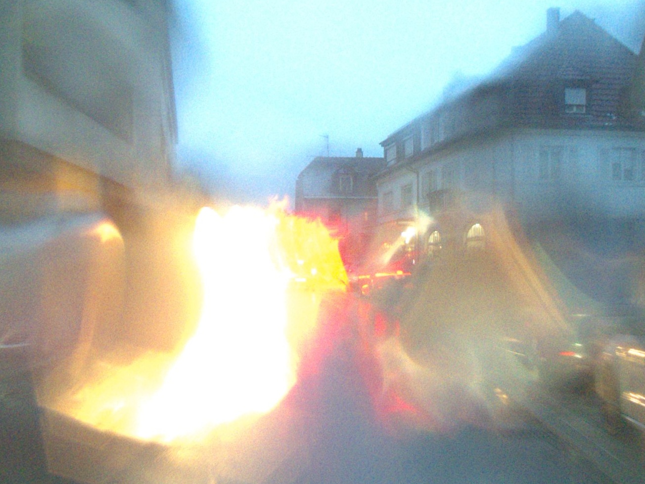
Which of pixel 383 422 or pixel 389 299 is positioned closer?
pixel 383 422

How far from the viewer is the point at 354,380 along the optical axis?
9.71 m

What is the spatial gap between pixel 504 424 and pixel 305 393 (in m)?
2.50

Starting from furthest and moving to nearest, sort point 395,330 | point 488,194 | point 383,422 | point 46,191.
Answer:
point 488,194, point 395,330, point 46,191, point 383,422

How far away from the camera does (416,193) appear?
163ft

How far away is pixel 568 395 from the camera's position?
29.0 feet

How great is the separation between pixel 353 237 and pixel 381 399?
6103 cm

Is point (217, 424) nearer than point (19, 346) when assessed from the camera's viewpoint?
Yes

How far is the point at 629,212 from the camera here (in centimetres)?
3823

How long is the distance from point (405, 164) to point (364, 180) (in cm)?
2231

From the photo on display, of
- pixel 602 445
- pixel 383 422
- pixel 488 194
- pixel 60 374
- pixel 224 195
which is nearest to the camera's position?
pixel 602 445

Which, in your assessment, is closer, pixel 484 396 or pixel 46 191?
pixel 484 396

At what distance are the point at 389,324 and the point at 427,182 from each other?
20468 millimetres

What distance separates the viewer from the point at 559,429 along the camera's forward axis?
733 cm

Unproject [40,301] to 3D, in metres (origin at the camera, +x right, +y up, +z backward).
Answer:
(-4.41, -0.88, -12.59)

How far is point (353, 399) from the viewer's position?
8.76 meters

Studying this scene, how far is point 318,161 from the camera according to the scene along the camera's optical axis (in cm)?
7333

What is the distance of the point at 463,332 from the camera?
773 inches

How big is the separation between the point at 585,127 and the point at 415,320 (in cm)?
2178

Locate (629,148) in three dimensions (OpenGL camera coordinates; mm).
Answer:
(14886, 4317, -38422)

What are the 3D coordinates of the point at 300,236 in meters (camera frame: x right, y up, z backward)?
(-1.85, 0.48, -69.67)

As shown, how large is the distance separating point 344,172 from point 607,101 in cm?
3410

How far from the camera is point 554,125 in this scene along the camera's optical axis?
37.5 m
